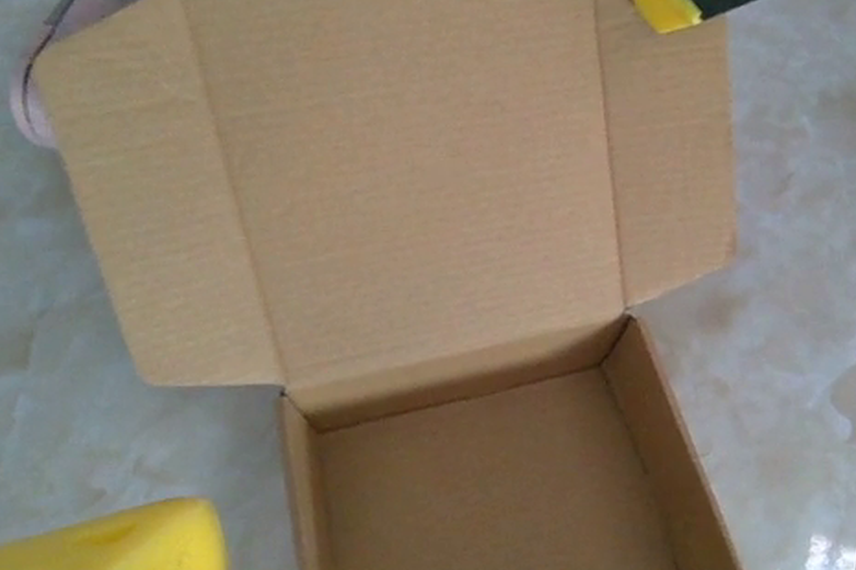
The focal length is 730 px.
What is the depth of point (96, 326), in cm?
34.1
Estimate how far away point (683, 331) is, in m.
0.362
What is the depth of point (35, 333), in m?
0.338
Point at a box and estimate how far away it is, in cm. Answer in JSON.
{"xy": [391, 159], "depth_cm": 25.5}
